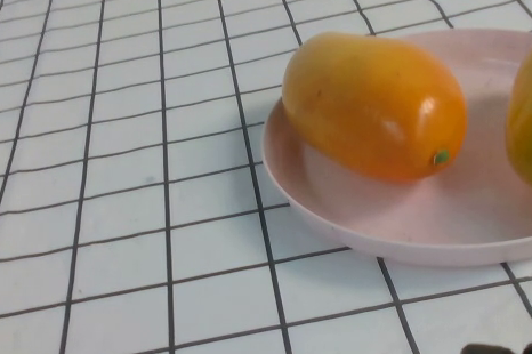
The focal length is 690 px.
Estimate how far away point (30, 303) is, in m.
0.319
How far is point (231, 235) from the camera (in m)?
0.328
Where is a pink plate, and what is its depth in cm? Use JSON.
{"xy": [472, 215], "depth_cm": 30.6}
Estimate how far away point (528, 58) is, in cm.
30.5
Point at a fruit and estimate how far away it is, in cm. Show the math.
Pixel: (376, 103)
Edge pixels: (362, 174), (385, 37)
Size in pixels = √((385 - 362)² + (174 - 37)²) = 139 px
Real size ≈ 6.4 cm
Depth = focal length × real size / size in pixels = 690 × 6.4 / 139 = 31.8 cm
